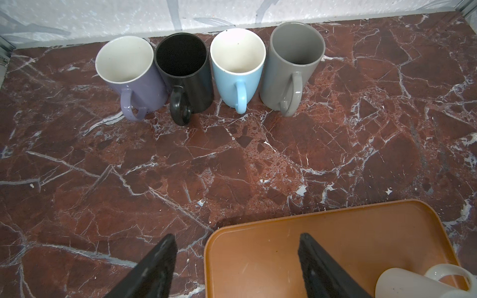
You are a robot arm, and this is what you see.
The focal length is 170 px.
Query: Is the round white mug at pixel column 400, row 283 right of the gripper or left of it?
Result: right
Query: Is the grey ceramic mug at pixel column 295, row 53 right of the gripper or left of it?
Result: right
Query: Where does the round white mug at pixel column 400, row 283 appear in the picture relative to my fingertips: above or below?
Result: below
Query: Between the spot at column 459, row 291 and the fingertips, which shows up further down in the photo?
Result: the spot at column 459, row 291
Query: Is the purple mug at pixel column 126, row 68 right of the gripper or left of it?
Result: left
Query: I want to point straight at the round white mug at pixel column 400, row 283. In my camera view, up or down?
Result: down
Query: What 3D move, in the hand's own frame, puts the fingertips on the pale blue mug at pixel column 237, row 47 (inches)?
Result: right: 0.2 inches; up: 4.1 inches; forward: 10.1 inches
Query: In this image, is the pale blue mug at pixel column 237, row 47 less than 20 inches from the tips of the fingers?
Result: yes
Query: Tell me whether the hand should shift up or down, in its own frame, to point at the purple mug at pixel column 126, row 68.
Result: up
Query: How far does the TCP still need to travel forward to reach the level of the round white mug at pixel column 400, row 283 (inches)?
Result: 2.3 inches
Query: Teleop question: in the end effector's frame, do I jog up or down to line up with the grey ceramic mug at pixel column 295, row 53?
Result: up
